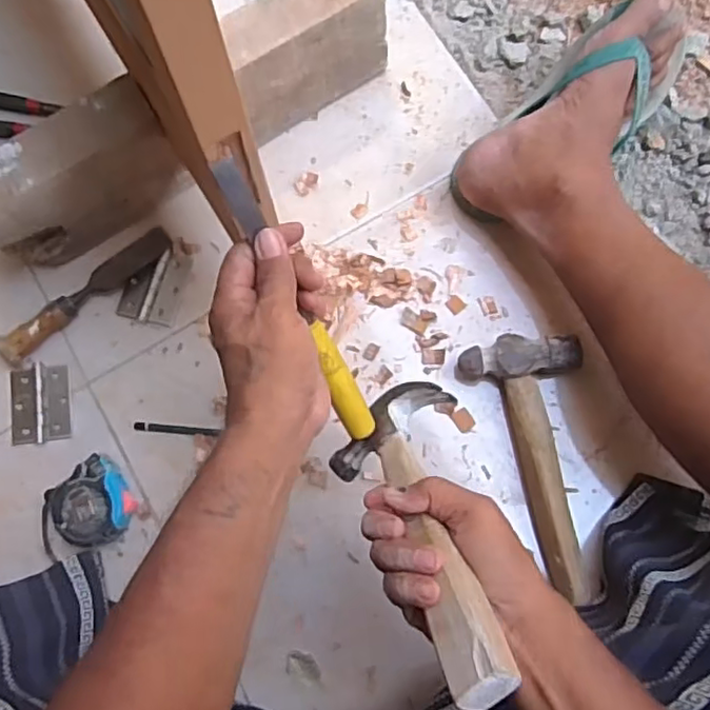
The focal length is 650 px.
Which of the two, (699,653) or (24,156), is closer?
(699,653)

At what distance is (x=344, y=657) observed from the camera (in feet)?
1.905

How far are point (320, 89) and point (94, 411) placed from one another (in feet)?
1.300

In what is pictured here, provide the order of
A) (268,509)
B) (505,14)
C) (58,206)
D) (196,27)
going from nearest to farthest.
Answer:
(196,27) → (268,509) → (58,206) → (505,14)

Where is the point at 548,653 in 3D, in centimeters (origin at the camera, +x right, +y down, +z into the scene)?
(11.9, 18.4, 39.3)

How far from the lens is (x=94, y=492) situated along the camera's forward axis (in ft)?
1.932

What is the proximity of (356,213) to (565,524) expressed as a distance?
0.363 metres

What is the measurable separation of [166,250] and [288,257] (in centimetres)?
28.2

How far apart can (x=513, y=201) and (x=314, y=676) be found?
0.465 m

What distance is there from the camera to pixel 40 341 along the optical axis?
0.642 metres

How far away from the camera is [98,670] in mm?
338

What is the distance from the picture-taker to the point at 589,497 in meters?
0.593

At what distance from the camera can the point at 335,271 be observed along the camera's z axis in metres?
0.655

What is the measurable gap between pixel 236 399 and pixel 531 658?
242 mm

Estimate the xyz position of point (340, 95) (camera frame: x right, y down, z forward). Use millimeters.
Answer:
(-15, -276, 708)

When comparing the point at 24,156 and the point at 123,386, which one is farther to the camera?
the point at 123,386

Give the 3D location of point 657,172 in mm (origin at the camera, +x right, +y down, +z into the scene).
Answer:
(308, -185, 665)

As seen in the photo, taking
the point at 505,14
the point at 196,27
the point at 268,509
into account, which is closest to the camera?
the point at 196,27

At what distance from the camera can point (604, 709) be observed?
0.378m

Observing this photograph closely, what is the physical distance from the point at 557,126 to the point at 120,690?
542 mm

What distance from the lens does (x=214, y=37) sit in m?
0.340

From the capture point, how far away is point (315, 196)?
680mm

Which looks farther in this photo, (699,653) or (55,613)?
(55,613)
